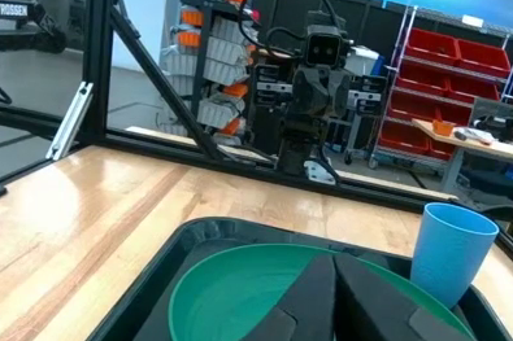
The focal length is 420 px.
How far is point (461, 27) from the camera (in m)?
3.871
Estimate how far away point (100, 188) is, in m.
0.566
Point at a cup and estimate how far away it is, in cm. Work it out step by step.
Location: (456, 239)
Edges: (419, 238), (478, 267)
Size in the image = sqrt((478 - 419)^2 + (267 - 238)^2) = 66 px
Physical size: about 6.4 cm
Depth = focal length * physical size / size in the image = 420 * 6.4 / 66 = 40.7 cm
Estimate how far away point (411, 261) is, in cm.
50.3
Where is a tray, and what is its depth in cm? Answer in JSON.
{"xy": [133, 331], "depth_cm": 31.9}
